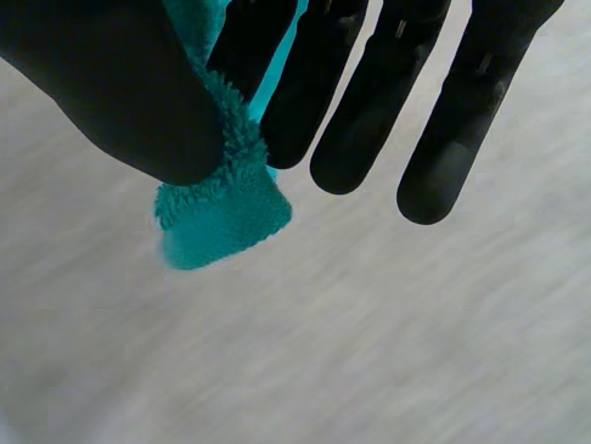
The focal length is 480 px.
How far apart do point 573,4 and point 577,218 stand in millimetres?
254

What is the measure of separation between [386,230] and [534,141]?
19.7 cm

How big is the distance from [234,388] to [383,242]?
0.221 m

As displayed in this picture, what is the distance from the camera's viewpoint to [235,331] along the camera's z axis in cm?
50.7

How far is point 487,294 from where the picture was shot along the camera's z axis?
20.64 inches

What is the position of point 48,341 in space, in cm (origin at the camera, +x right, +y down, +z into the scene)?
(-26.3, 12.7, 50.1)

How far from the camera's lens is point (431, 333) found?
20.36 inches

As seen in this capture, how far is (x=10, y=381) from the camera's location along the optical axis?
493 millimetres

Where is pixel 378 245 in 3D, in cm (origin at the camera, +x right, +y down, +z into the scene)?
(9.0, 2.5, 52.8)

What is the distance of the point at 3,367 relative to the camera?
1.624 ft

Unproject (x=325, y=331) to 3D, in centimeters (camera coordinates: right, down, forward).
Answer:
(3.1, 11.6, 51.3)

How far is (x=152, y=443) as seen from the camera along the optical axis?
1.604 feet

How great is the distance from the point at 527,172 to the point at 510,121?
0.061m

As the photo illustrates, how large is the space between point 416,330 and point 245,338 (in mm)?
182

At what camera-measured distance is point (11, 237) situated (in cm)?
51.5

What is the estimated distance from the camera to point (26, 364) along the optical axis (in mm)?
496

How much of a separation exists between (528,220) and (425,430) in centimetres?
25.0

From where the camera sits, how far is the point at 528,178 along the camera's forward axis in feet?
1.769
